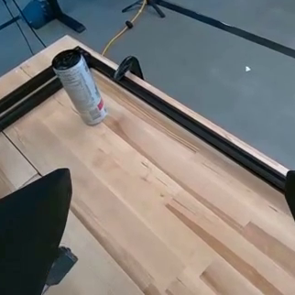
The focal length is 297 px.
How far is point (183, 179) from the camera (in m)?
0.519
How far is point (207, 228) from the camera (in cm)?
46.0
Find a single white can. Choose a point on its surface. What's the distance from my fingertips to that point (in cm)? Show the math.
Where the fingertips would meet: at (186, 181), depth ≈ 10.9 cm
Single white can: at (80, 88), depth ≈ 55.2 cm
Forward = object depth − fingertip depth = 55.2 − 10.9 = 44.3 cm
Right of the fingertips ≈ -15.5 cm
Down from the fingertips ≈ -9.7 cm
Total distance = √(forward² + right² + down²) = √(44.3² + (-15.5)² + (-9.7)²) = 47.9 cm
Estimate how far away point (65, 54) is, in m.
0.541
